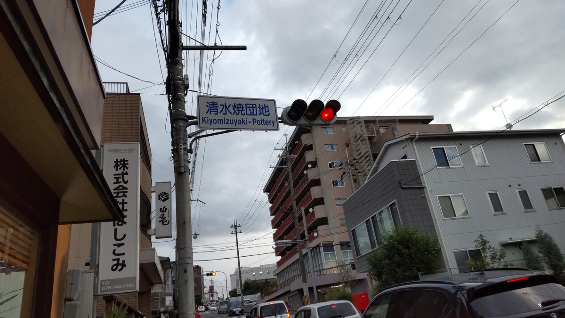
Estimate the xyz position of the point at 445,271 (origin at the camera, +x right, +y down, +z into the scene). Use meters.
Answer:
(7.64, 5.29, 17.89)

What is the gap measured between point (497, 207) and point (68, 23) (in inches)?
898

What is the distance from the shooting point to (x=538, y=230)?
20.1 m

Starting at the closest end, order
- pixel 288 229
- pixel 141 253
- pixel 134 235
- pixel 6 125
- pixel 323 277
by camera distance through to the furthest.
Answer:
1. pixel 6 125
2. pixel 134 235
3. pixel 141 253
4. pixel 323 277
5. pixel 288 229

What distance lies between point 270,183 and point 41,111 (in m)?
64.1

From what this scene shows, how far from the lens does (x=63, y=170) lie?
15.0 feet

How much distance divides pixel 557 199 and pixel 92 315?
2492 cm

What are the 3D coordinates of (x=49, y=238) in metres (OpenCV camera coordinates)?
(-3.03, 1.03, 4.95)

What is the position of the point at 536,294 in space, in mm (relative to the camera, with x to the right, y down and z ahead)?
(2861, 1519, 4281)

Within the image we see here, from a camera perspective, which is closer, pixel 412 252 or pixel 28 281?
pixel 28 281

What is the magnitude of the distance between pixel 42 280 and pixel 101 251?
17.3ft

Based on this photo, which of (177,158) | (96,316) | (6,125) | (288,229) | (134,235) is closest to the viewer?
(6,125)

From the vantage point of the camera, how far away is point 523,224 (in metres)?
21.2

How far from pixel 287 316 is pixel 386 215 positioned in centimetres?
839

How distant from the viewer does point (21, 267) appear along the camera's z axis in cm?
431

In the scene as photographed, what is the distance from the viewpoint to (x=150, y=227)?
19344 mm

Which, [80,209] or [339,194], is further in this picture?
[339,194]

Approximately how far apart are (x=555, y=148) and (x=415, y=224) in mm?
11707

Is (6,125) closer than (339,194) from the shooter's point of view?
Yes

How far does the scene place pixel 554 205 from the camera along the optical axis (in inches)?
876

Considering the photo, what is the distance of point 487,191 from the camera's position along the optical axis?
21672 mm

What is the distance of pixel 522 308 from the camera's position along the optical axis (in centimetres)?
412

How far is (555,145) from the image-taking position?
2394 centimetres
